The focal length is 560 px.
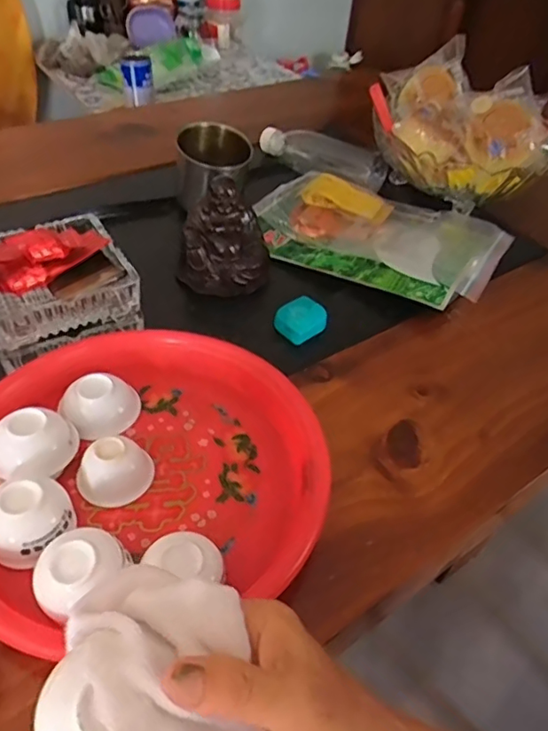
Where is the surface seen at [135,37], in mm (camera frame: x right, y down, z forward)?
(-348, -821, 1397)

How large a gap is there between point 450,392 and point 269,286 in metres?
0.217

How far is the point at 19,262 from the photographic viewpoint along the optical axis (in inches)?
18.24

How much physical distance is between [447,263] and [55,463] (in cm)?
41.3

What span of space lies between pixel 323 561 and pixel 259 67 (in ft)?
4.769

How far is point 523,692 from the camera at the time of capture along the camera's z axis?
97.8 centimetres

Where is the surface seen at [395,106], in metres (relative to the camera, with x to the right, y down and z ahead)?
(0.155, -0.330, 0.711)

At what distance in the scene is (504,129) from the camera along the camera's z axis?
583 mm

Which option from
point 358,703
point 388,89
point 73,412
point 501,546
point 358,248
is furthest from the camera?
point 501,546

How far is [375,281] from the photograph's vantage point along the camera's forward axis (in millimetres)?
573

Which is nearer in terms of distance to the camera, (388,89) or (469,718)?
(388,89)

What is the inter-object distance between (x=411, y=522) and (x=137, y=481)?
0.194 meters

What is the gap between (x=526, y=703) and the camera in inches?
38.29

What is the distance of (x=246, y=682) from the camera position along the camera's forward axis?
0.683 ft

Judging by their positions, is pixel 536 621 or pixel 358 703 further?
pixel 536 621

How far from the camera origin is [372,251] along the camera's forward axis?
1.931ft

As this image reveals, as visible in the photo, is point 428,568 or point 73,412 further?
point 73,412

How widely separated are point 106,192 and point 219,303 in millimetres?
242

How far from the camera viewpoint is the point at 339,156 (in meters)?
0.717

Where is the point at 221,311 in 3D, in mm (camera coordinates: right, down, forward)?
(-53, -54, 558)

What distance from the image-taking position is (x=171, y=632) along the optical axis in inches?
9.16

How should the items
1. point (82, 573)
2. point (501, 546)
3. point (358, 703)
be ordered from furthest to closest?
point (501, 546) > point (82, 573) > point (358, 703)

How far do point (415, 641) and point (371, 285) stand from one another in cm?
72.1
